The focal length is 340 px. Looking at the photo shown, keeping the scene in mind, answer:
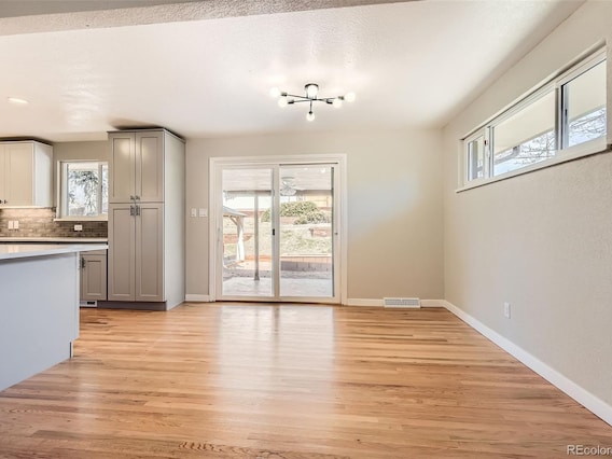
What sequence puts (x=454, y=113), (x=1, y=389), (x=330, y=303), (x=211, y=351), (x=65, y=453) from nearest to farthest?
(x=65, y=453) → (x=1, y=389) → (x=211, y=351) → (x=454, y=113) → (x=330, y=303)

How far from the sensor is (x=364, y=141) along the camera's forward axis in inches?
184

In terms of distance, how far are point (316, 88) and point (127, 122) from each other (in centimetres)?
246

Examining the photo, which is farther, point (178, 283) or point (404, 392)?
point (178, 283)

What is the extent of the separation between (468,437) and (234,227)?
381 centimetres

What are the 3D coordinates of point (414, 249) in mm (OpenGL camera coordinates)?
(1424, -264, -4606)

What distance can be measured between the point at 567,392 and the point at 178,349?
2781 millimetres

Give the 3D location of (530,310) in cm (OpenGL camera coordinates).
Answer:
(165, -60, -261)

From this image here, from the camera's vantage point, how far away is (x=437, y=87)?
10.5 feet

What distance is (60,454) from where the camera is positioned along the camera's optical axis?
4.99ft

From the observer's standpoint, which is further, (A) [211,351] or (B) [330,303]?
(B) [330,303]

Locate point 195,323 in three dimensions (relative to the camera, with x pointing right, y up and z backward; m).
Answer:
(-1.21, -1.03, -3.71)

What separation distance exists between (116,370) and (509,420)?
253 cm

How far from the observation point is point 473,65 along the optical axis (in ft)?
9.04

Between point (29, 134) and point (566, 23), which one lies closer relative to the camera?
point (566, 23)

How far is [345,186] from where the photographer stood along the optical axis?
4.67 metres

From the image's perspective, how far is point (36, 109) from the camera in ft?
11.8

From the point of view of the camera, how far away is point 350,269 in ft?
15.3

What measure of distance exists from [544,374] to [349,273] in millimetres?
2526

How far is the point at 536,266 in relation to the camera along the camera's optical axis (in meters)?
2.55

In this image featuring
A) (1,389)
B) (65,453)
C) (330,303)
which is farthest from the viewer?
(330,303)

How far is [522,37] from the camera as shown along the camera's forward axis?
2363 millimetres

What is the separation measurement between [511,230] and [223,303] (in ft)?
11.6
